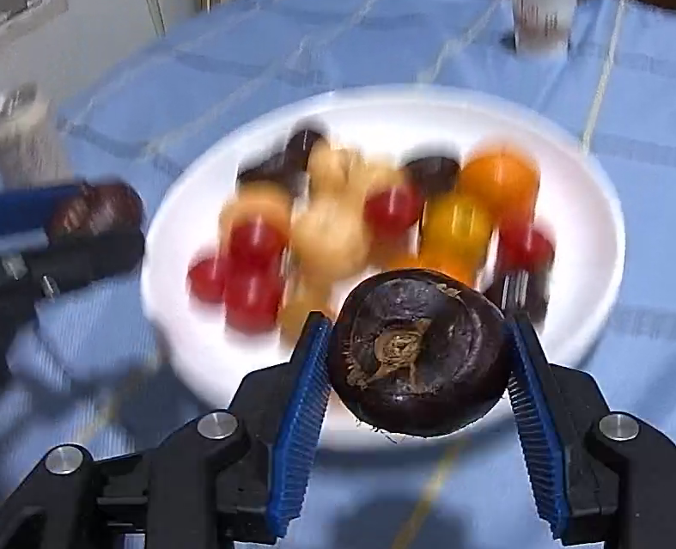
**Say how far the plate near 598,242 is from the spot at 3,163. Tell me briefly.**
It comes to 42.3 cm.

**Estimate how far from the lens the spot at 347,484 is. Tell me briefly.**
21.3 cm.

**I'd like the distance from the camera to the plate near 598,242. Tell me briefly.**
That's 24.4 cm.

**quick q: the spot at 475,433 farther from cam than the spot at 603,486? Reply YES or NO.**
YES

**What's the distance to the spot at 474,479 from the camera position? Tell me briefly.**
20.4 cm.

**Distance of the spot at 586,434 from the lens? Tell me briefly.**
I'd say 7.5 cm.

